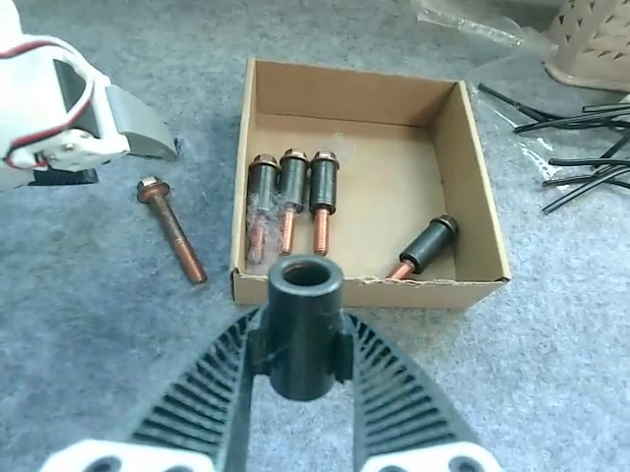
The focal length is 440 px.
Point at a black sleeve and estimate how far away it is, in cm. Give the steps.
Location: (303, 319)
Endpoints: (301, 255), (301, 400)
Span in the image = 400 - 255 = 145 px
Actual span ≈ 3.9 cm
Depth = focal length * actual span / span in the image = 440 * 3.9 / 145 = 11.8 cm
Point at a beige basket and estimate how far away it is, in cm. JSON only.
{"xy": [593, 40], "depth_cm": 37.5}
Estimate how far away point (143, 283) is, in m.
0.26
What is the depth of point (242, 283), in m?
0.23
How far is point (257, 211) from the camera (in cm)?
27.1
